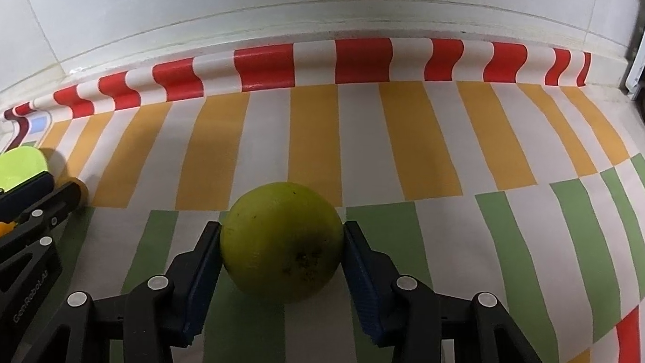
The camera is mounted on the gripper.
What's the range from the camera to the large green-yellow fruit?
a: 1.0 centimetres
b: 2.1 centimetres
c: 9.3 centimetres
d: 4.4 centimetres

c

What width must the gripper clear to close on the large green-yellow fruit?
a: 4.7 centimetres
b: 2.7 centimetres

a

